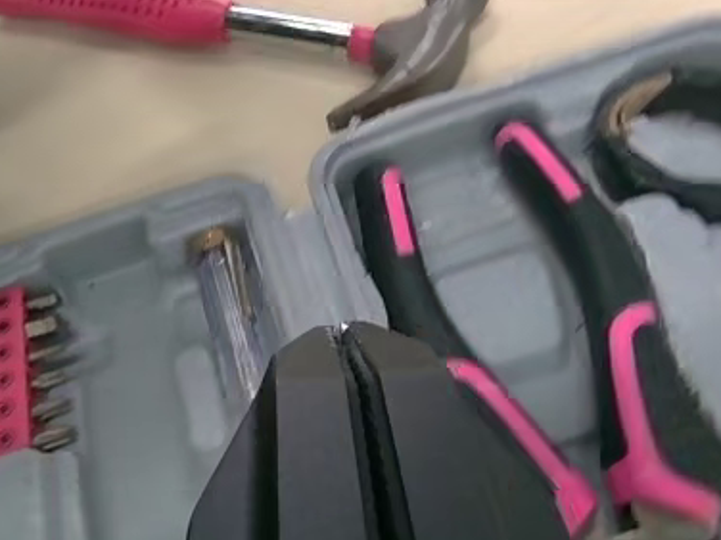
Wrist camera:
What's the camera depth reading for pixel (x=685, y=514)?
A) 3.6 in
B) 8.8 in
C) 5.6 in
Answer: C) 5.6 in
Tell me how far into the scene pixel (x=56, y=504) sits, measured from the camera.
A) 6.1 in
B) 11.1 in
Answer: A) 6.1 in
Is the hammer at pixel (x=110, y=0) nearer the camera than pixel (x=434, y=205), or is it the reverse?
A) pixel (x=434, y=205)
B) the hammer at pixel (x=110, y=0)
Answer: A) pixel (x=434, y=205)
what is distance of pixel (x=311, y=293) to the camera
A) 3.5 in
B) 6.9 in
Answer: B) 6.9 in
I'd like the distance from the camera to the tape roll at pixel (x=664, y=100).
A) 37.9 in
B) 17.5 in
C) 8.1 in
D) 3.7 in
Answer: C) 8.1 in
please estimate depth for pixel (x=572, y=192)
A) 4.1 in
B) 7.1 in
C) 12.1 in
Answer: B) 7.1 in
